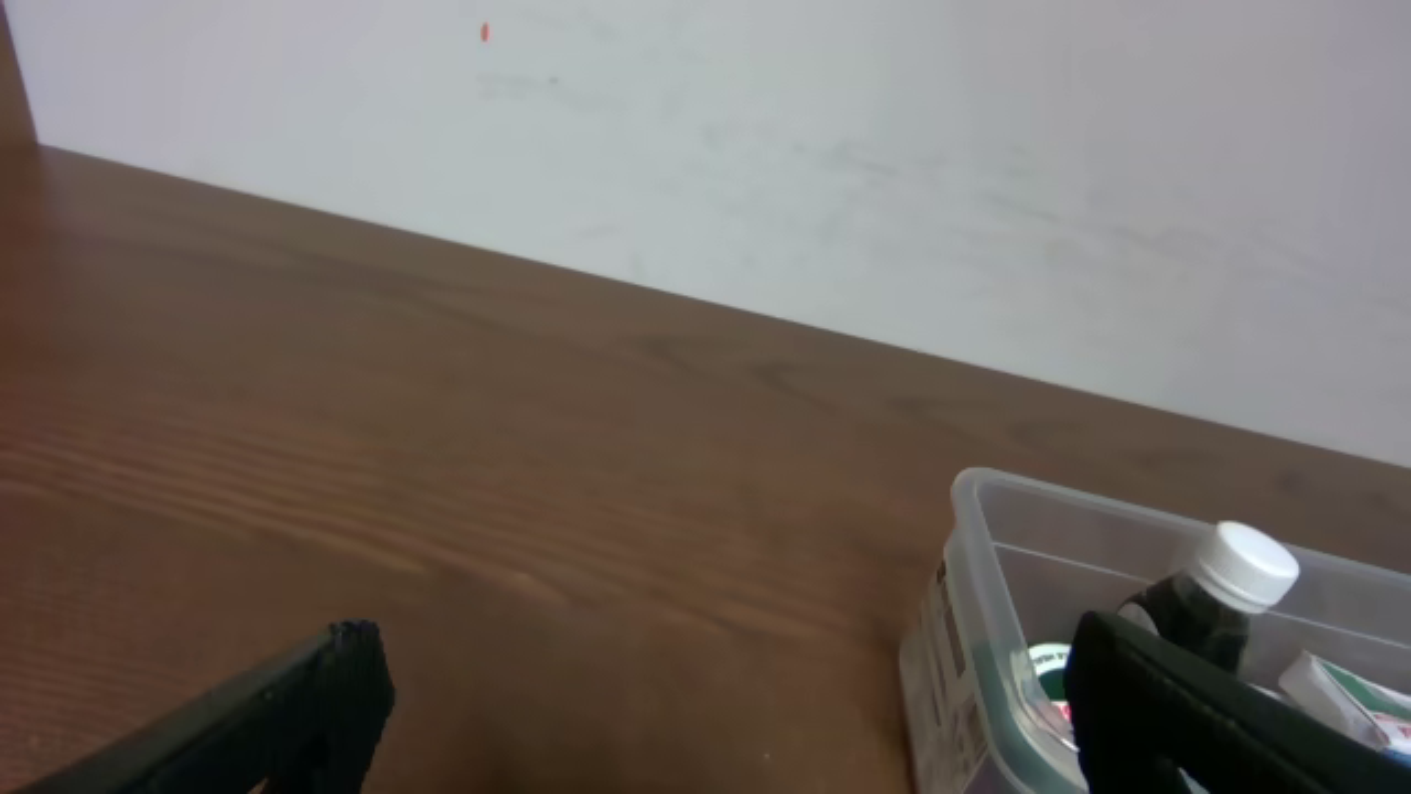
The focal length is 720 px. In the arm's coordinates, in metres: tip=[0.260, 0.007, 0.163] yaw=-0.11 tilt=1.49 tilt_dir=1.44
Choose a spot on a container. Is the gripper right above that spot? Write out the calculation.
Container: at (968, 576)
Spot straight below the gripper: below the picture
Error right in the picture: about 0.113 m
Error up in the picture: about 0.118 m
Picture right, in the arm's axes = (cos(yaw), sin(yaw)) = (cos(-0.11), sin(-0.11)) = (0.994, -0.110)
Picture up, in the arm's axes = (-sin(yaw), cos(yaw)) = (0.110, 0.994)
Move = error right * picture right + error up * picture up = 0.113 * (0.994, -0.110) + 0.118 * (0.110, 0.994) = (0.125, 0.105) m
Goal = tip + move = (0.260, 0.007) + (0.125, 0.105) = (0.385, 0.112) m
Length of the move = sqrt(0.125^2 + 0.105^2) = 0.163 m
Lined up (within 0.02 m)? 0.163 >= 0.02, so no
